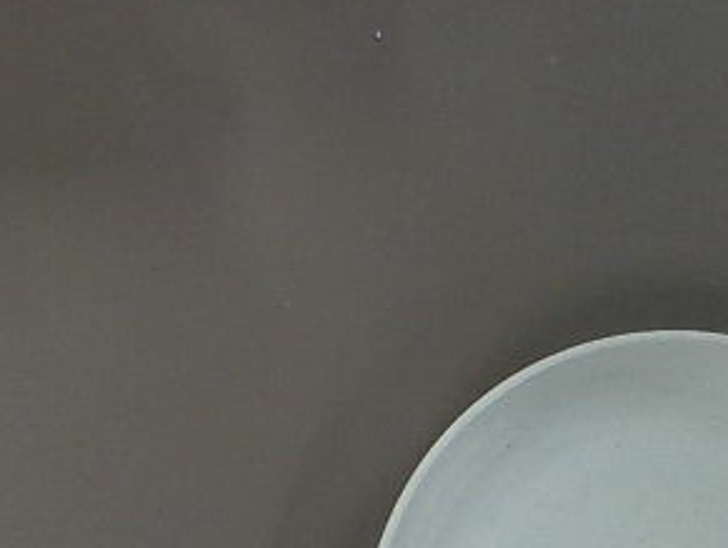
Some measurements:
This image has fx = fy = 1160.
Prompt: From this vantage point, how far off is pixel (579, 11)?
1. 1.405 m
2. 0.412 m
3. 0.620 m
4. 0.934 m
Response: 2

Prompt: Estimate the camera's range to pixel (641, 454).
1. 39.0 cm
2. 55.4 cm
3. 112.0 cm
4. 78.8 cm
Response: 1

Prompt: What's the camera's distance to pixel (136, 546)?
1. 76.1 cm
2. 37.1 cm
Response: 2

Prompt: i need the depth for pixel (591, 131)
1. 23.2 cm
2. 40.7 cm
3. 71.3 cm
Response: 2

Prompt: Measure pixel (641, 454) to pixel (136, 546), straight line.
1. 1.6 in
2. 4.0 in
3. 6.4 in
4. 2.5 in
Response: 3

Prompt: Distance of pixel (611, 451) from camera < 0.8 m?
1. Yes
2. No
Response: 1

